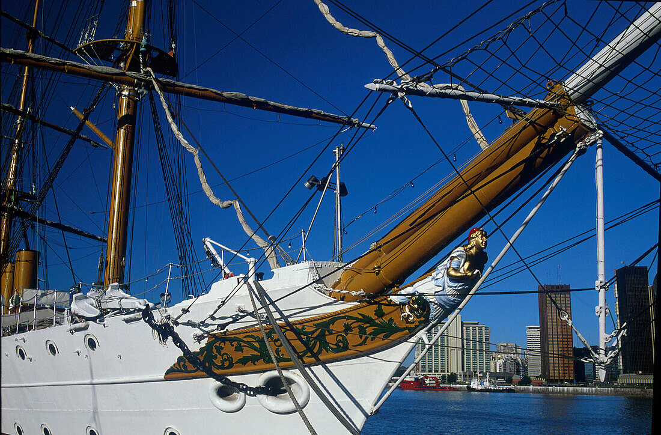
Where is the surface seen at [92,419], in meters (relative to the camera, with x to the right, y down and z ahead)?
(-5.56, 4.72, 12.90)

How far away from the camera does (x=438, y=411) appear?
134 ft

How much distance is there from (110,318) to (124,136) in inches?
294

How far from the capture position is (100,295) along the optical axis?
39.4 ft

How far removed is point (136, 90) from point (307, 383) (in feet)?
39.4

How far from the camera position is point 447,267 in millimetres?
8523

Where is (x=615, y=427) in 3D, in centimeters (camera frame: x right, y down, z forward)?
(1552, 1145, 3006)

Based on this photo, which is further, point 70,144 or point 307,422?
point 70,144

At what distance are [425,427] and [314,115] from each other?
59.9 ft

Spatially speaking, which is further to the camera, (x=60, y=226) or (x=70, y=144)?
(x=60, y=226)

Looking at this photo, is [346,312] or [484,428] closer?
[346,312]

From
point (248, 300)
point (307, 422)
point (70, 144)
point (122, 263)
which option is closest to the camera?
point (307, 422)

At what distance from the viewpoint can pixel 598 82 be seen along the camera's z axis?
7.70 m

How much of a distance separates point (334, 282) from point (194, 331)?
286cm

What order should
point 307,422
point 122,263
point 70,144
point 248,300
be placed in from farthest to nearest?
point 70,144 > point 122,263 > point 248,300 > point 307,422

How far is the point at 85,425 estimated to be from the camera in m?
13.3

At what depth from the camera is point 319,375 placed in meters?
9.39

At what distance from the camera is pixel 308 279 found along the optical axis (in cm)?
959

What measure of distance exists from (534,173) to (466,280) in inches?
78.2

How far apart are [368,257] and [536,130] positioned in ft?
11.5

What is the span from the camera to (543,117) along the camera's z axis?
27.2 feet

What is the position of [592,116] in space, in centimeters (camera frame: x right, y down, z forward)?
(380, -147, 801)

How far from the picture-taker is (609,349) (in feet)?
24.0
